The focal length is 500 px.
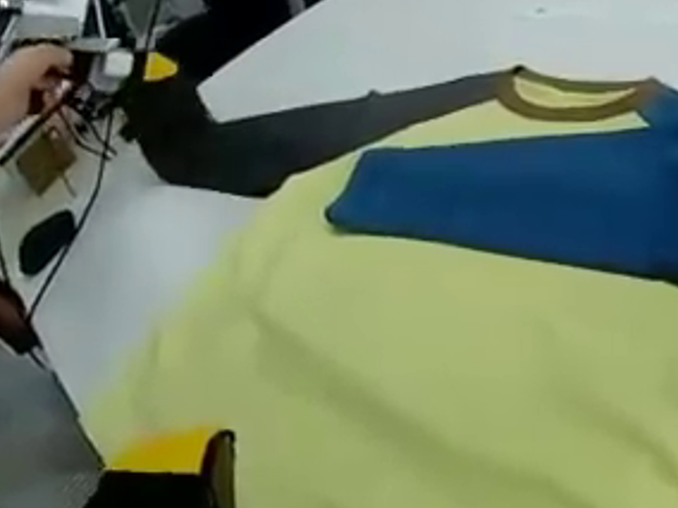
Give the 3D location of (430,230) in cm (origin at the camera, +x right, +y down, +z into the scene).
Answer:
(5.5, -1.4, 30.0)

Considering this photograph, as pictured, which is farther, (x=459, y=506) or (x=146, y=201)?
(x=146, y=201)

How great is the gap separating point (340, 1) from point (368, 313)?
2.340ft

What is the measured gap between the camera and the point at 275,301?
12.49 inches

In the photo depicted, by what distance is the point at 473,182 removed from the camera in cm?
30.9

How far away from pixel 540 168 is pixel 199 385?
0.832 ft

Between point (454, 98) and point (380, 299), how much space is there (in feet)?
0.70

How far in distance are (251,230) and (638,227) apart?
0.885 ft

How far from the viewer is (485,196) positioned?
11.71 inches

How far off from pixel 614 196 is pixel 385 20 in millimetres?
491

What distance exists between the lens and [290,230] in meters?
0.36

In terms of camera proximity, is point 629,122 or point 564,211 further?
point 629,122

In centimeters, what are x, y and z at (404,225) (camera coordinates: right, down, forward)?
(4.1, -1.8, 31.2)

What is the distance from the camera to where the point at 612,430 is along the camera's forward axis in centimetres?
17.5

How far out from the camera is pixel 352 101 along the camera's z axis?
0.47 m

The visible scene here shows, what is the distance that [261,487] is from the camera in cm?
23.2

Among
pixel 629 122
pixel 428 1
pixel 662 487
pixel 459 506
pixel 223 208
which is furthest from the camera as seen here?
pixel 428 1

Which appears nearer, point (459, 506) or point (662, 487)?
point (662, 487)

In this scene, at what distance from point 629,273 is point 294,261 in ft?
0.68

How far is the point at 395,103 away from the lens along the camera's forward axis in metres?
0.44

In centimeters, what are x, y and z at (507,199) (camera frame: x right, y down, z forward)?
(10.0, -3.3, 28.7)

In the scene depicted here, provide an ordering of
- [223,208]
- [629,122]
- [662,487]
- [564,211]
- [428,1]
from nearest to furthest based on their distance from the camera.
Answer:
[662,487]
[564,211]
[629,122]
[223,208]
[428,1]

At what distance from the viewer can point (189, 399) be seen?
0.29 m
